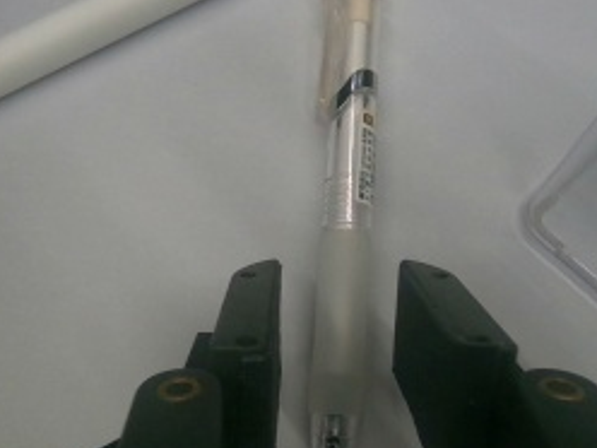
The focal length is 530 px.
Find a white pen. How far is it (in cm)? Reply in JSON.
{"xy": [338, 372], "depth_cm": 10.7}
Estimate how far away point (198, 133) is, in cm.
13.6
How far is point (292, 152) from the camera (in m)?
0.132
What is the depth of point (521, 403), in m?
0.066
